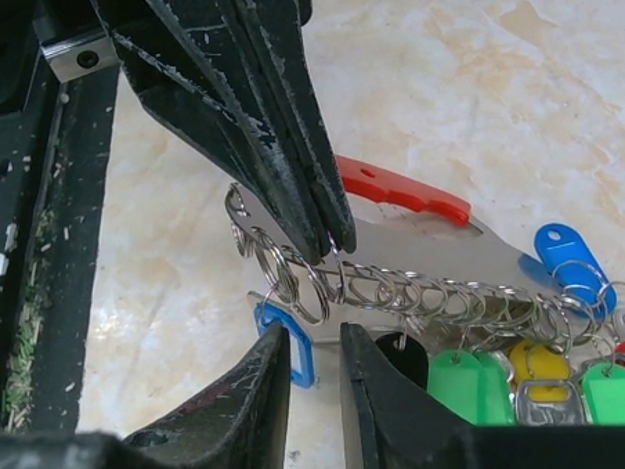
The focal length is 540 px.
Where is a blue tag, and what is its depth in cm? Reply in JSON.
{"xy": [560, 245], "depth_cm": 23.5}
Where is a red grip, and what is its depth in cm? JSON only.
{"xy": [369, 181], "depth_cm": 21.8}
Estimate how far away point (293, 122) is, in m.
0.118
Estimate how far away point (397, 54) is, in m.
0.312
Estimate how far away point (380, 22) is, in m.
0.327
